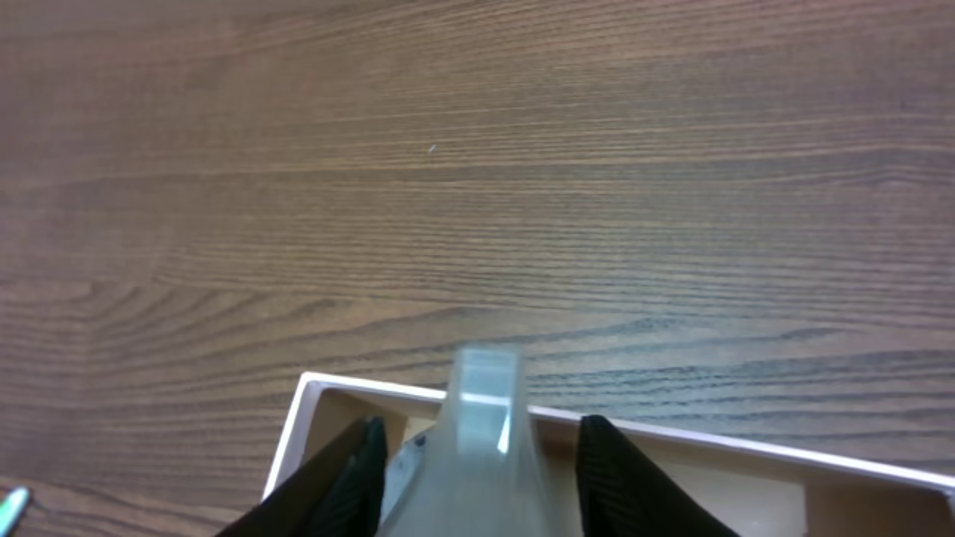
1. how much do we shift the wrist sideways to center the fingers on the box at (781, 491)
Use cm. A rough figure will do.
13 cm right
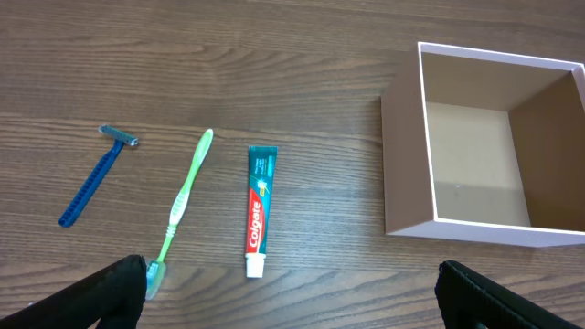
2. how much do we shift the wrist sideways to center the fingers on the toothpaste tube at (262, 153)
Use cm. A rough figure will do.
4 cm left
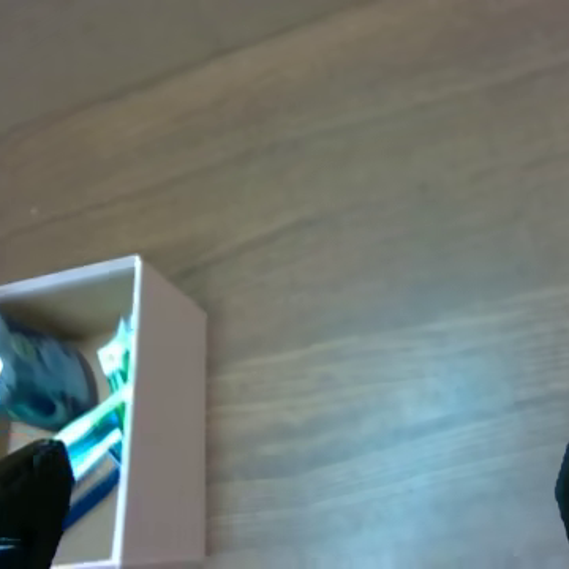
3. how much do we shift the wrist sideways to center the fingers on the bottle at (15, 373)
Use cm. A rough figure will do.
20 cm left
